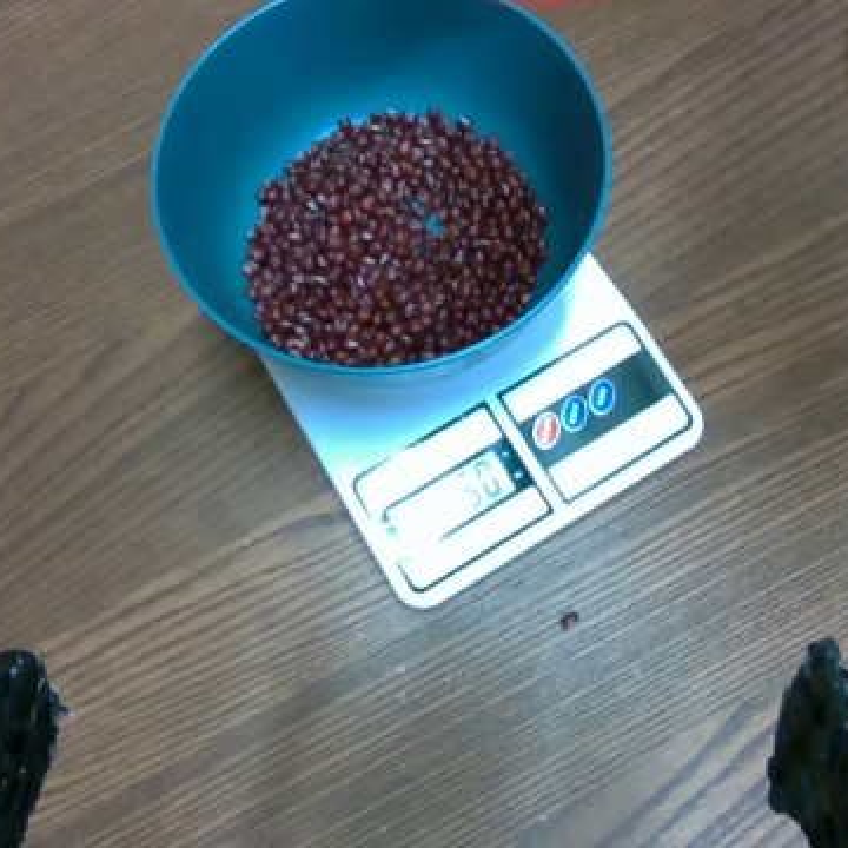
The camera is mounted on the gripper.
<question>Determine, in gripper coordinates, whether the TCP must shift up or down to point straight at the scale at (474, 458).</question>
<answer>In the end effector's frame, the vertical direction toward the scale at (474, 458) is down.</answer>
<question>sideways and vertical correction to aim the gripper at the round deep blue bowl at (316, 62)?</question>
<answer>In the wrist camera view, aligning the jaws with the round deep blue bowl at (316, 62) takes a move of 0.046 meters left and 0.068 meters up.</answer>
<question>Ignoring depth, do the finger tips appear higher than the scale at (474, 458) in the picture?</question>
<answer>No.</answer>
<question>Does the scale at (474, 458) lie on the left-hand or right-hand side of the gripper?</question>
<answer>Relative to the gripper, the scale at (474, 458) is on the right.</answer>
